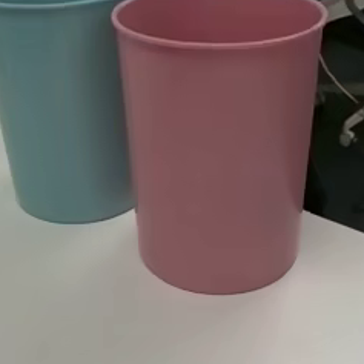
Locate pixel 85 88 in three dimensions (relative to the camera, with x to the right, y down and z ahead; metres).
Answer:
(-0.085, -0.083, 0.533)

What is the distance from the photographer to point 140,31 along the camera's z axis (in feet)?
1.660

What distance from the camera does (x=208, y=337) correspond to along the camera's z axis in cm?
47.1

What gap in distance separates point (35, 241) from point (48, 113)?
12.8 cm

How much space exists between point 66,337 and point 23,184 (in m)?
0.189

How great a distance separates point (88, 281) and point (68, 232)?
0.079 m

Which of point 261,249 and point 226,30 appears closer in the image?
point 261,249

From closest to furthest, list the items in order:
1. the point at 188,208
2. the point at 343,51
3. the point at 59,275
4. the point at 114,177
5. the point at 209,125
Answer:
the point at 209,125 → the point at 188,208 → the point at 59,275 → the point at 114,177 → the point at 343,51

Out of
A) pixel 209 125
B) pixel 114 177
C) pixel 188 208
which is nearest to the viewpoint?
pixel 209 125

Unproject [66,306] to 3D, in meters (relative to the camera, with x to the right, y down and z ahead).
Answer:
(-0.096, 0.104, 0.504)

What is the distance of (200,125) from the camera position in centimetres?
42.6

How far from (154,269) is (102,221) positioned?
0.099 meters

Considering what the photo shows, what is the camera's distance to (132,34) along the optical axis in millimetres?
419

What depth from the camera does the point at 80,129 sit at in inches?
21.78

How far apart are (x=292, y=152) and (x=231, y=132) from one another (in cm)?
6.2

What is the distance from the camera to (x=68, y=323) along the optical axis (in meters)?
0.486

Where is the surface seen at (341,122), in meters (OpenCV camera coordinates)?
(0.715, -0.268, 2.708)

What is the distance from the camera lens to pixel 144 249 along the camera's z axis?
540 millimetres

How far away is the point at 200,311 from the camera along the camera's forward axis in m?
0.495

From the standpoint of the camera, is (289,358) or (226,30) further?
(226,30)

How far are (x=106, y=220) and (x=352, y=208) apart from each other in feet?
5.446

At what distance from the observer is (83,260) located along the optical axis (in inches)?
21.95

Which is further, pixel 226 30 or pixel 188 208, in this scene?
pixel 226 30
